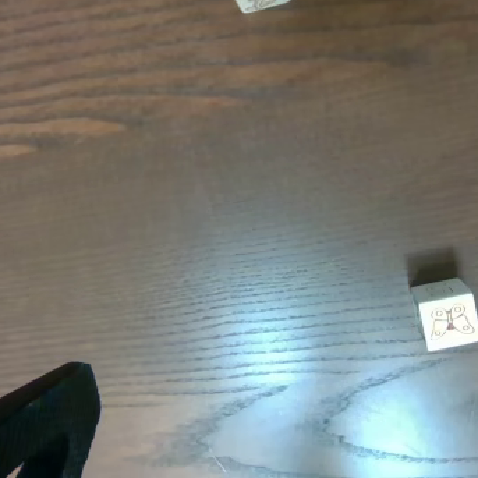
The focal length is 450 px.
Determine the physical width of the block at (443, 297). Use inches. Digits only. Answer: 1.2
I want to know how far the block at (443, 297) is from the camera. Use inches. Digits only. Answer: 9.7
